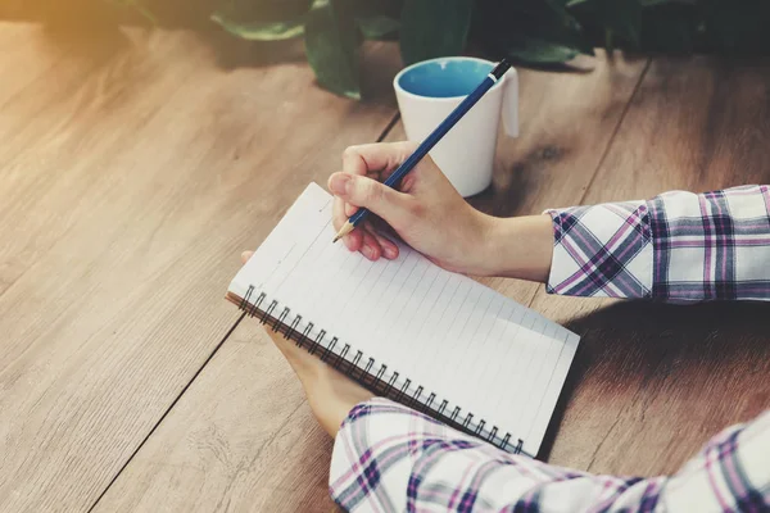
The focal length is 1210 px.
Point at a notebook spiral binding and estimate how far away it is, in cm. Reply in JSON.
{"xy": [367, 371], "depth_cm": 71.3}
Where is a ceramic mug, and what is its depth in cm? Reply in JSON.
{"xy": [472, 130], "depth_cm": 84.7}
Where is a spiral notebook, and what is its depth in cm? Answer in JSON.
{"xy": [410, 330], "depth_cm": 72.7}
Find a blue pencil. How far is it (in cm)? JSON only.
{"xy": [431, 141], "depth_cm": 75.3}
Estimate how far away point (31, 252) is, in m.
0.890
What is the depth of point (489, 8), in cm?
108.8
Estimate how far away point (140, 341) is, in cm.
79.4
